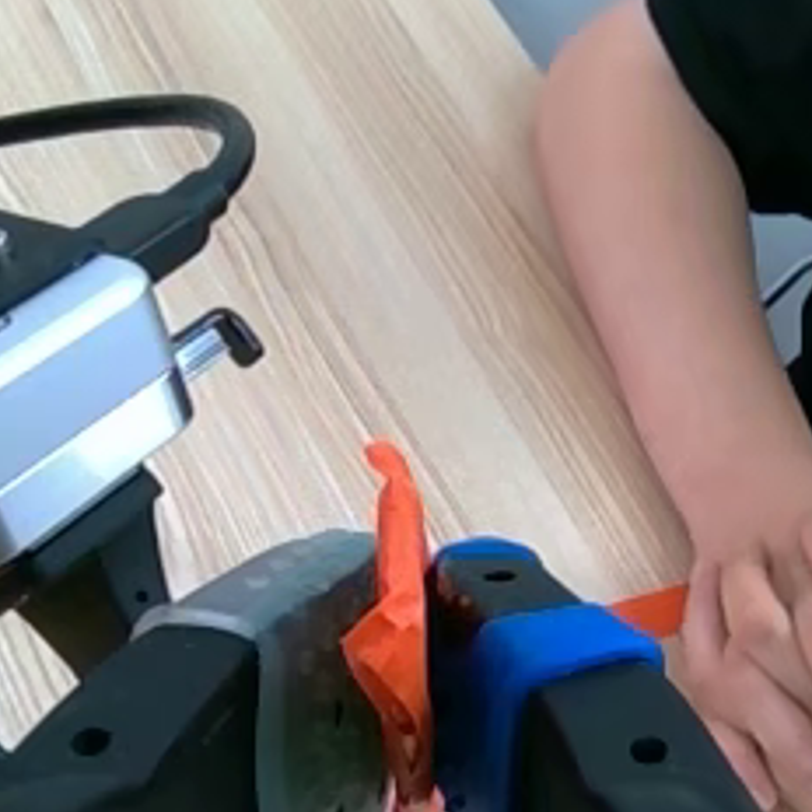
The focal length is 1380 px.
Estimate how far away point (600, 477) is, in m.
0.571
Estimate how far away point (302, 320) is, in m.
0.548
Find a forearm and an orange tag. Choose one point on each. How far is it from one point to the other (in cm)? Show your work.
Forearm: at (642, 183), depth ≈ 60.6 cm
Orange tag: at (386, 652), depth ≈ 11.0 cm
Difference across the image ≈ 18.2 cm
Depth difference = 60.6 − 11.0 = 49.6 cm
Total distance = √(difference across the image² + depth difference²) = √(18.2² + 49.6²) = 52.8 cm
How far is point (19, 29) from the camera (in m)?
0.571
